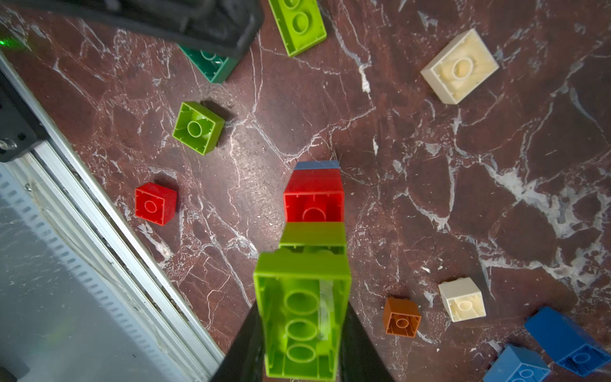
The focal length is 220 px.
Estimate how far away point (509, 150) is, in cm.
18.5
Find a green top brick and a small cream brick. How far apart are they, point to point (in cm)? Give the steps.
Green top brick: pixel (298, 17), depth ≈ 16.2 cm
Small cream brick: pixel (463, 65), depth ≈ 15.1 cm
Offset across the image ≈ 12.3 cm
Depth offset = 16.2 - 15.1 = 1.1 cm
Distance = sqrt(offset across the image^2 + depth offset^2) = sqrt(12.3^2 + 1.1^2) = 12.3 cm
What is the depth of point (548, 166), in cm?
18.6
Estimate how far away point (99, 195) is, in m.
0.25
